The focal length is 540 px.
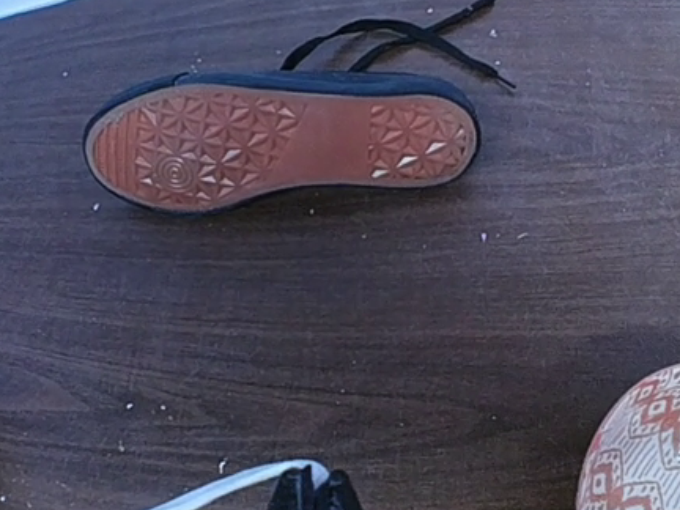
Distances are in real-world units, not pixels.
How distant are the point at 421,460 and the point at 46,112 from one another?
1.356ft

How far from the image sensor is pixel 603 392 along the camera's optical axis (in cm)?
25.8

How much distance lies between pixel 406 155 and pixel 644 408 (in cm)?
18.9

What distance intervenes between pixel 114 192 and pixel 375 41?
23.1 centimetres

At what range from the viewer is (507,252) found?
0.304 meters

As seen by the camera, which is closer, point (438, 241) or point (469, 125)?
point (469, 125)

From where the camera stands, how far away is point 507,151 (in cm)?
33.7

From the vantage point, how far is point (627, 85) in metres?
0.352

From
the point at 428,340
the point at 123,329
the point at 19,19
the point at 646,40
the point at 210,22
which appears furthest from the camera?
the point at 19,19

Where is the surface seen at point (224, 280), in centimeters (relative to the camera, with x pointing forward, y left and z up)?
(31.7, 7.0, -1.6)

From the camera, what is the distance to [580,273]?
0.291 metres

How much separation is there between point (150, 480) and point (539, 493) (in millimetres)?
204

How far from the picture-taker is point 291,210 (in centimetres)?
33.5

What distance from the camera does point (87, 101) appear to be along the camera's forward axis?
41.4 centimetres

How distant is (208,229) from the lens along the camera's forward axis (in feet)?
1.101

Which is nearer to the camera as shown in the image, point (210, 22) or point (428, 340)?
point (428, 340)

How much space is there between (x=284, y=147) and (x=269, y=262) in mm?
70

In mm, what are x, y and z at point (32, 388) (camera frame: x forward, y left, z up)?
(296, 194, -89)

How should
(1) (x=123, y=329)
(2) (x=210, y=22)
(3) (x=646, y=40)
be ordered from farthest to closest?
(2) (x=210, y=22), (3) (x=646, y=40), (1) (x=123, y=329)

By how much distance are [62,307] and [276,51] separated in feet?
0.848

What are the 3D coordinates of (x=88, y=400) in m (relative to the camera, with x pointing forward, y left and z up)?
(0.289, 0.149, -0.090)

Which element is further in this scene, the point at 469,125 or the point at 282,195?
the point at 282,195

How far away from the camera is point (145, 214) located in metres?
0.348
